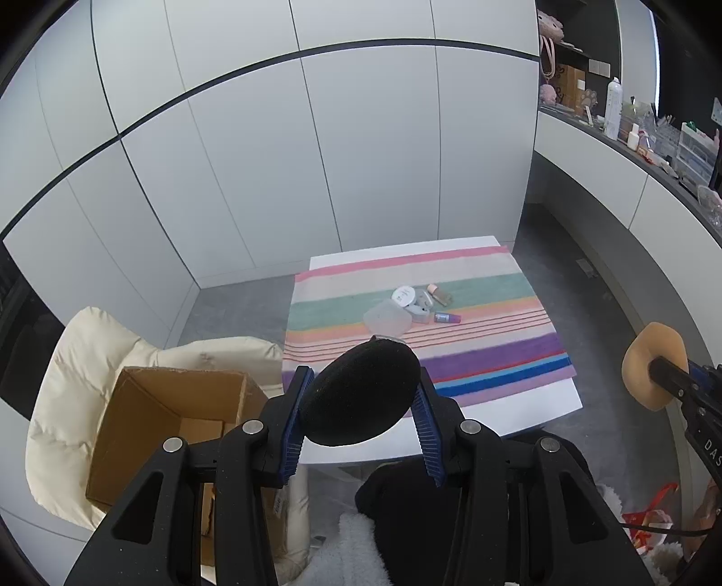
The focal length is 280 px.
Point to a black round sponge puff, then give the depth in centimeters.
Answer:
(358, 391), 9.3 centimeters

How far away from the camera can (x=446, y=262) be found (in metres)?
0.691

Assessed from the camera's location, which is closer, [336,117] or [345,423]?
[345,423]

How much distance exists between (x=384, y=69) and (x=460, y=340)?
3.004 feet

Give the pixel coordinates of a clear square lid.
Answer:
(387, 318)

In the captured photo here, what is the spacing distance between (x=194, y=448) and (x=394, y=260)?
0.690 m

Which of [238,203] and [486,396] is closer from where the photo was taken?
[486,396]

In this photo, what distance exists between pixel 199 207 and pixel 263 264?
455 mm

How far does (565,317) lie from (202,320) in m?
1.817

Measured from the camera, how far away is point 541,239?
4.557ft

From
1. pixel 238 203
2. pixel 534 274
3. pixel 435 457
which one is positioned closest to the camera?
pixel 435 457

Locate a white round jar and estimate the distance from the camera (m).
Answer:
(403,295), 0.603 m

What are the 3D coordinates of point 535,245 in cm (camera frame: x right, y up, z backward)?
(103.4, 35.2, -136.2)

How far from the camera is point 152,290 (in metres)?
1.078

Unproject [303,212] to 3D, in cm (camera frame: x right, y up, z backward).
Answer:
(-24.7, 41.3, -116.1)

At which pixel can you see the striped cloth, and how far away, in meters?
(420, 329), 0.570 meters

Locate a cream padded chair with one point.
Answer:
(80, 360)

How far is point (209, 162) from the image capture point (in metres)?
0.935

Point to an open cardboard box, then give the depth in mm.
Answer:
(176, 421), 500 mm

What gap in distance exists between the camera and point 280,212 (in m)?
1.155

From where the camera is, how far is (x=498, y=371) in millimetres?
477

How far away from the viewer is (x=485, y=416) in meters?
0.427

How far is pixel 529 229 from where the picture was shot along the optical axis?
57.82 inches
